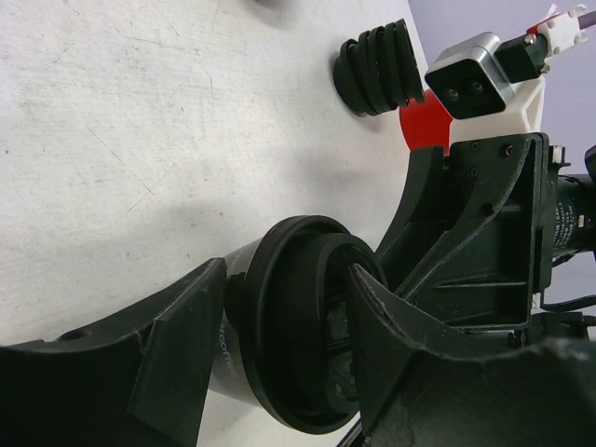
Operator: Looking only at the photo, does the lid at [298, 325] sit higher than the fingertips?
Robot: no
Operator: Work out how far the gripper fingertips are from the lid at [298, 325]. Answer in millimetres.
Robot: 31
